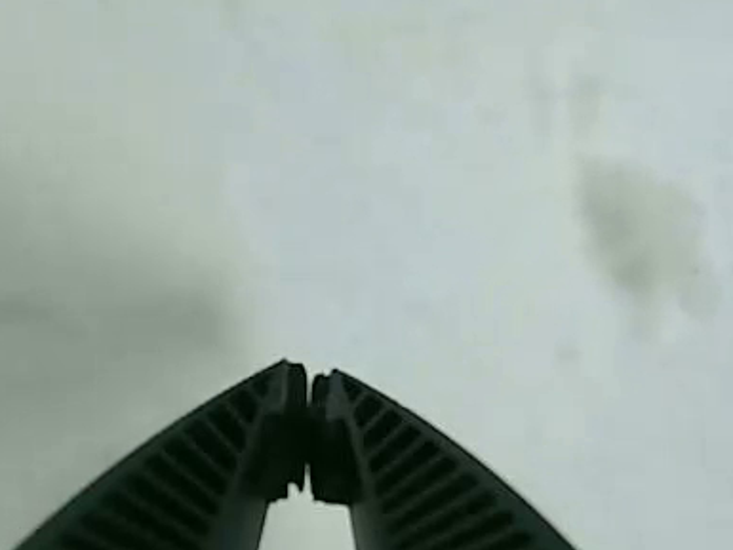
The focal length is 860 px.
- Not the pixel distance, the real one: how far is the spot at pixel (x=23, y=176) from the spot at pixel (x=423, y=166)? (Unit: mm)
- 64 mm
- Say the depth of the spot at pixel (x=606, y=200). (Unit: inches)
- 6.1 in
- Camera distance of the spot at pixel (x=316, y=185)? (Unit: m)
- 0.143 m
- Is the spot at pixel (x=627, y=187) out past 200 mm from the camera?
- No
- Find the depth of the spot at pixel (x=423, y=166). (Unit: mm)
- 146 mm
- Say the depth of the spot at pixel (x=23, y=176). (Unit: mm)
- 132 mm
